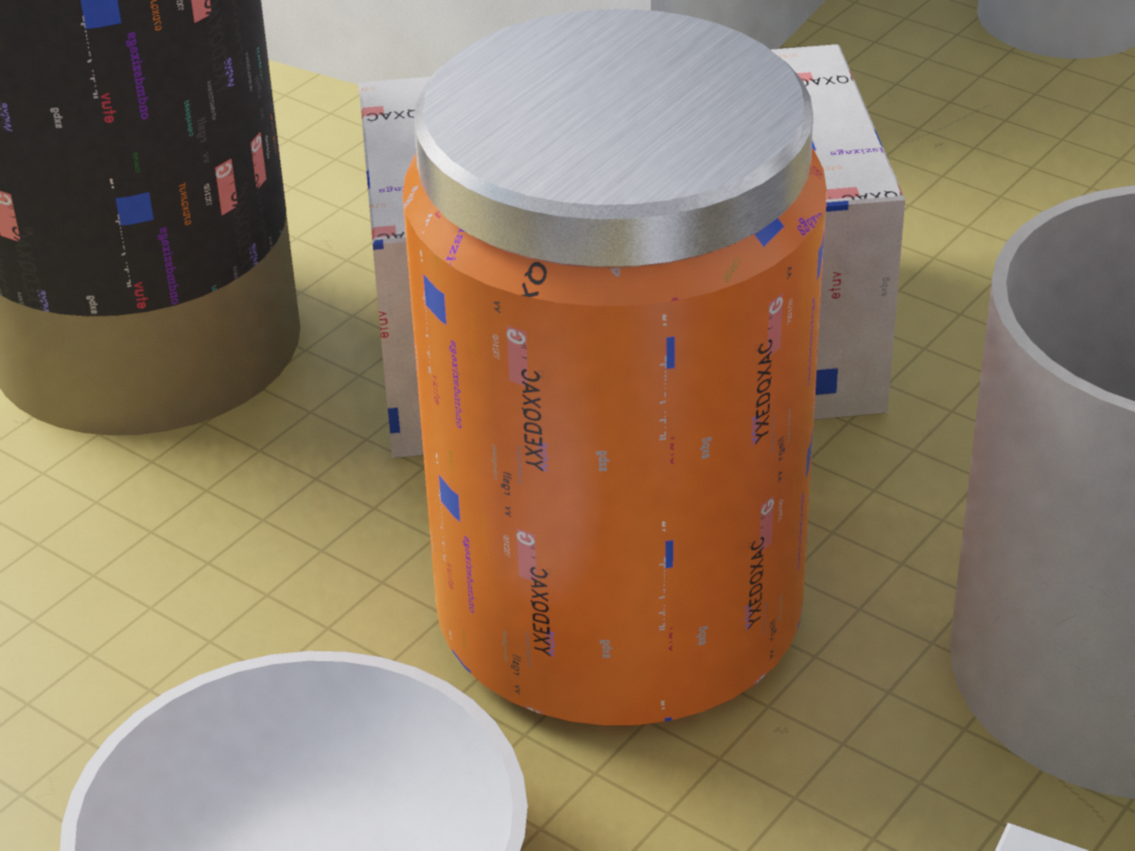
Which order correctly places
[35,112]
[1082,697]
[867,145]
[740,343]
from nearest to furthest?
[740,343]
[1082,697]
[35,112]
[867,145]

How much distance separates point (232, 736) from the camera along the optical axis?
50.6cm

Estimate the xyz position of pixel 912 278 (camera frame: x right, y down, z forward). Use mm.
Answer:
(101, -43, 662)

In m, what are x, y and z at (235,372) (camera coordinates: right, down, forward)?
(-0.090, -0.015, 0.615)

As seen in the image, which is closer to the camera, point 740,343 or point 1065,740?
point 740,343

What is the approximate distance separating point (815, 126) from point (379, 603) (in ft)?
0.56

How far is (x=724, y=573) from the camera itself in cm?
49.6

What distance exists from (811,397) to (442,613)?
0.345 ft

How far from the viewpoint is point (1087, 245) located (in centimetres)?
50.6

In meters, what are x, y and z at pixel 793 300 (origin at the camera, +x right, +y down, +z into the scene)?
(0.046, -0.026, 0.465)

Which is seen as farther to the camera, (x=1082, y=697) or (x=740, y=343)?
(x=1082, y=697)

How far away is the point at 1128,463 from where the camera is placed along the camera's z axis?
44.9 centimetres

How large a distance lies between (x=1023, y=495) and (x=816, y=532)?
10.7 centimetres

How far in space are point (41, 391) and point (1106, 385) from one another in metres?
0.28

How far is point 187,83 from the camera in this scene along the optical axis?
558 millimetres

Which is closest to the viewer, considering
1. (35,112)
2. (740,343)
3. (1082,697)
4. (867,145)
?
(740,343)

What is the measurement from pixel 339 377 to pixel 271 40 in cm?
18.3

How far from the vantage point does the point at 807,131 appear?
45.7 cm

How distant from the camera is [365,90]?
616mm

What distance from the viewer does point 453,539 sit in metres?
0.51

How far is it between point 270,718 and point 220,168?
15.1cm

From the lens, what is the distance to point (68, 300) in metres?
0.59

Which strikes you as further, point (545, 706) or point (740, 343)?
point (545, 706)
